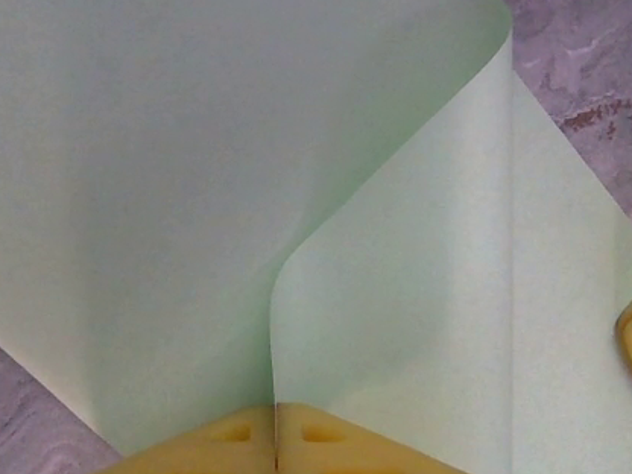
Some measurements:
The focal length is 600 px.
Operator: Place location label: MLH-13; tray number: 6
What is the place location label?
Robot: The place location label is MLH-13.
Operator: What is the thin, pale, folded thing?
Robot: A sheet of paper
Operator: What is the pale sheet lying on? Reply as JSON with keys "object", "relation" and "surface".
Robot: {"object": "pale sheet", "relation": "on", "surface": "purplish marbled surface"}
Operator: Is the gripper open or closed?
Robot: The gripper is closed.
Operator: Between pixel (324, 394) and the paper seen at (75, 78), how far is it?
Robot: about 6.4 cm
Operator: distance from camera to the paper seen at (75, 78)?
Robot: about 8.4 cm
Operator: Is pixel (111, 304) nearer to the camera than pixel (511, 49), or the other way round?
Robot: pixel (111, 304)
